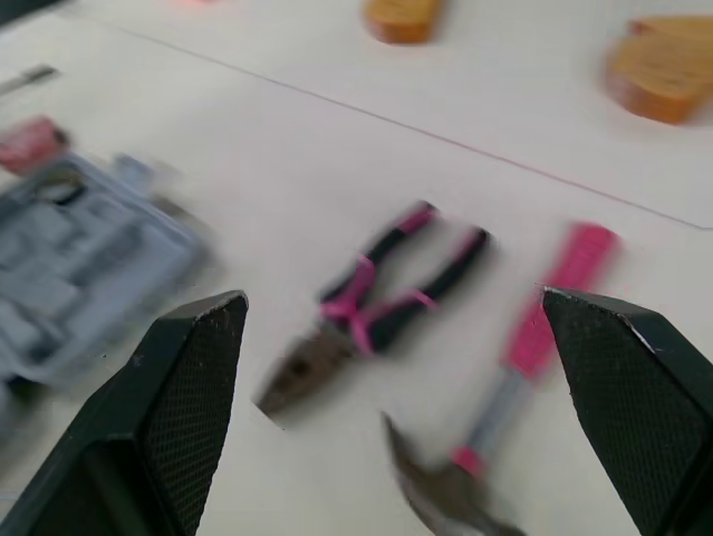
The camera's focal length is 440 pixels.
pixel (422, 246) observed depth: 26.5 centimetres
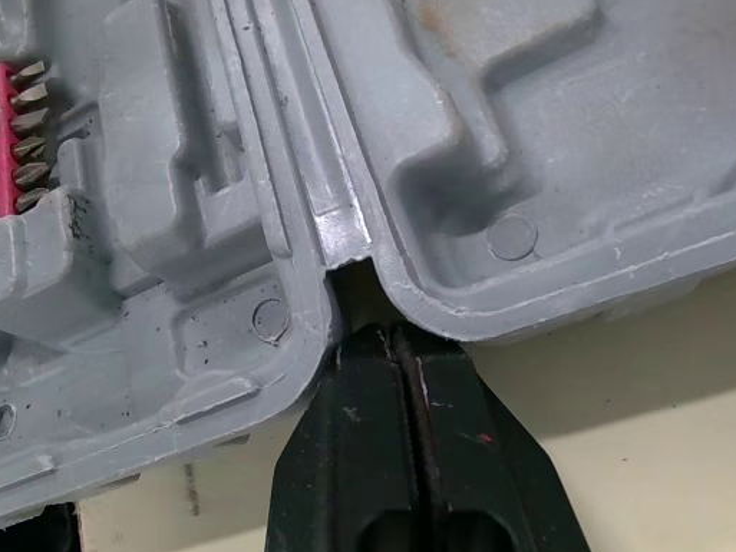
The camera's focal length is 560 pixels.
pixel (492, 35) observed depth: 10.5 centimetres
